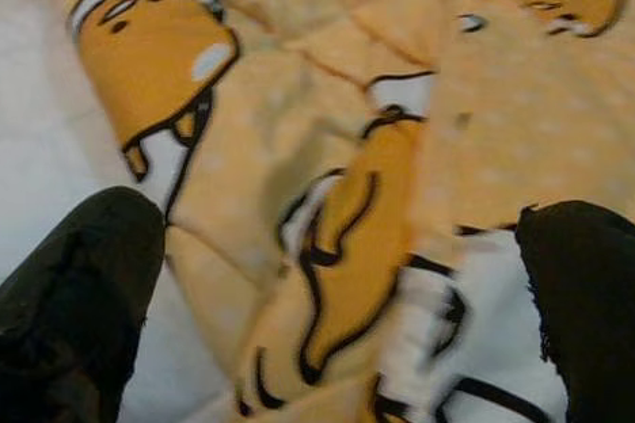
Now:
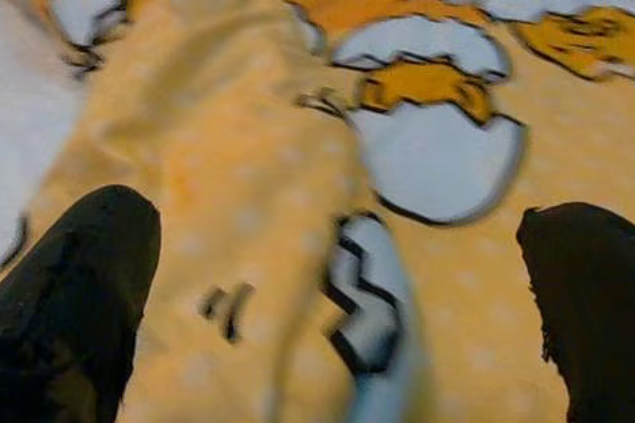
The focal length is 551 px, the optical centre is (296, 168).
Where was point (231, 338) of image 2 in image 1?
hidden
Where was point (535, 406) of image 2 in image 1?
hidden
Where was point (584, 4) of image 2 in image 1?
out of view
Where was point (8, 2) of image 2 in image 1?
out of view
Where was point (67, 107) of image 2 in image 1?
[32, 37]
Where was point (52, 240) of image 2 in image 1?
on the gripper
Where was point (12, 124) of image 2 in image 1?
out of view
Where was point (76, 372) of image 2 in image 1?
on the gripper
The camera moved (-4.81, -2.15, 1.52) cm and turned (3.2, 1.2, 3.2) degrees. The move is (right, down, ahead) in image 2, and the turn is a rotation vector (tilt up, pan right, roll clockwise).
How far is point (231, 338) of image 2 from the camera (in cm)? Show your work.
In image 1: hidden, so can't triangulate
Depth by eye: about 20.0 cm
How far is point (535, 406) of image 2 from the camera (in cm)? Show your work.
In image 1: hidden, so can't triangulate
Depth by eye: about 24.1 cm
